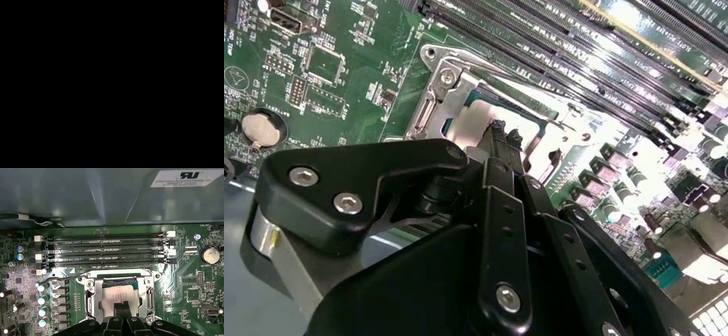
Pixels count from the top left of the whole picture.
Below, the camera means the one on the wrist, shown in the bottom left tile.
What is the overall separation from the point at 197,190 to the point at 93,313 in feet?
0.492

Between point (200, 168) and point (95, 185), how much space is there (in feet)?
0.159

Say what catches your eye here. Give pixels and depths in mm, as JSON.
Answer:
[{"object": "chip", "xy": [113, 294], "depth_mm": 169}, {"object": "lowered cover", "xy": [92, 299], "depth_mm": 164}, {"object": "loose lever", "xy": [58, 278], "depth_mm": 172}]

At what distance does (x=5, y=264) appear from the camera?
0.575 feet

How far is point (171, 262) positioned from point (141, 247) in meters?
0.038

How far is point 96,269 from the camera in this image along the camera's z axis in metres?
0.177

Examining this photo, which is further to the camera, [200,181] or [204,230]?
[204,230]

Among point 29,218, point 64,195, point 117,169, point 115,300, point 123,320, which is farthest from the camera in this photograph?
point 115,300

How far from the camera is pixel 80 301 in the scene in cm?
17.7

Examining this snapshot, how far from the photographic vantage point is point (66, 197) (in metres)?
0.093

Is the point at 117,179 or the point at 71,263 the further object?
the point at 71,263

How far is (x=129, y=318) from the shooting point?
11.6 centimetres

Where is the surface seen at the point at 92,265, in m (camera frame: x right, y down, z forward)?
(-0.023, 0.017, 0.176)

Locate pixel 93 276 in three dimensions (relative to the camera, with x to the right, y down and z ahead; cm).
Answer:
(-2.2, 2.9, 17.5)

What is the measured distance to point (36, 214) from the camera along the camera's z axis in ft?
0.440

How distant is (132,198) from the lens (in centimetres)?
9.4

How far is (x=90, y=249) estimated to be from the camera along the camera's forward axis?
17.6cm

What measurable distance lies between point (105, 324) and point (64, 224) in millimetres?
120
